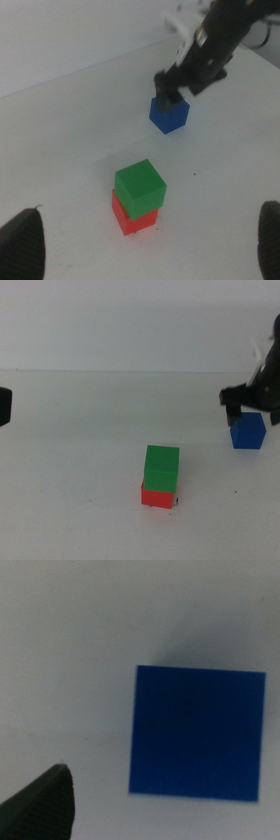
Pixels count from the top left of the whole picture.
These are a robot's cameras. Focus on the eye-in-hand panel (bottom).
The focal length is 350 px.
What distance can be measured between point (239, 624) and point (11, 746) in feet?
0.444

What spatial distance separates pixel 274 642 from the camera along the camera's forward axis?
0.178m

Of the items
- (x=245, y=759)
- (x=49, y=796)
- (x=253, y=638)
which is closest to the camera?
(x=49, y=796)

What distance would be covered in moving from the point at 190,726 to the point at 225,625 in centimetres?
6.9

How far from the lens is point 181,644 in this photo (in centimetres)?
18.2

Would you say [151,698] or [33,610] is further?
[33,610]

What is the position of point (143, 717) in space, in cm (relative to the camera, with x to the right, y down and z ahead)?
(0.1, 0.7, 13.9)

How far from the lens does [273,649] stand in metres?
0.178

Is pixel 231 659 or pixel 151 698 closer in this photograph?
pixel 151 698

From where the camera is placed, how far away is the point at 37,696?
7.40 inches

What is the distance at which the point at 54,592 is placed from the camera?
0.187m

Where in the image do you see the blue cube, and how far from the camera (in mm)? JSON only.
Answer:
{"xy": [197, 733], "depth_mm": 137}

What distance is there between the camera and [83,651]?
0.610 feet

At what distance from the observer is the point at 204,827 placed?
18.3cm

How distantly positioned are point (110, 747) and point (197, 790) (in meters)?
0.062

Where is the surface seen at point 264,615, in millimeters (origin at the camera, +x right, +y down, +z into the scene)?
(64, -43, 179)

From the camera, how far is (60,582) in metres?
0.187

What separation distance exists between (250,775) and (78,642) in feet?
0.353
